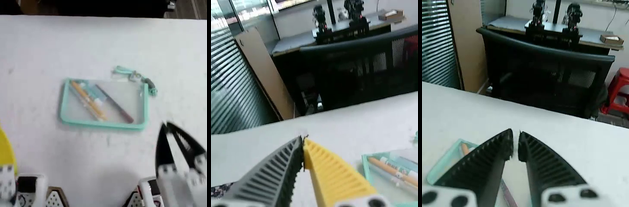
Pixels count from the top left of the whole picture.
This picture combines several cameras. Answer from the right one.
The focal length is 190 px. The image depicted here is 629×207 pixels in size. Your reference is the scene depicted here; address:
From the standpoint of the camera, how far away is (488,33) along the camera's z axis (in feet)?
2.075

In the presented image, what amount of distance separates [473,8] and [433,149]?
1119mm

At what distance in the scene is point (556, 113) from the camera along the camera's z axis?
62.2 centimetres

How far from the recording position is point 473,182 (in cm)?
8.7

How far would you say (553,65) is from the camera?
631 mm

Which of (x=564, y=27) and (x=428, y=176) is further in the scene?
(x=564, y=27)

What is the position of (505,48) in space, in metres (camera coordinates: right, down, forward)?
(-0.068, -0.184, 0.649)

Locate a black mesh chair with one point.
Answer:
(555, 82)

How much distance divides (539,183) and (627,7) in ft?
6.985

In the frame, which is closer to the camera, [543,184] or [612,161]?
[543,184]

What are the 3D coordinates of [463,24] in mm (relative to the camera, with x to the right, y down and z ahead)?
(-374, -476, 1180)

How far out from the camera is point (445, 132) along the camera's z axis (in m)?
0.497

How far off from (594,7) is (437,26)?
4.717 ft

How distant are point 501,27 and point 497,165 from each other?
1.554m

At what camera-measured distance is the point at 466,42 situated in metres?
1.236

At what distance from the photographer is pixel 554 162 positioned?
10.3cm

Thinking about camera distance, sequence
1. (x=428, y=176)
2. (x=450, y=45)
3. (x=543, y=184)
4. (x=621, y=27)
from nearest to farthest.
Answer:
(x=543, y=184) → (x=428, y=176) → (x=450, y=45) → (x=621, y=27)

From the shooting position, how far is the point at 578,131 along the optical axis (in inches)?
22.21

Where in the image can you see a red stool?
[626, 88]
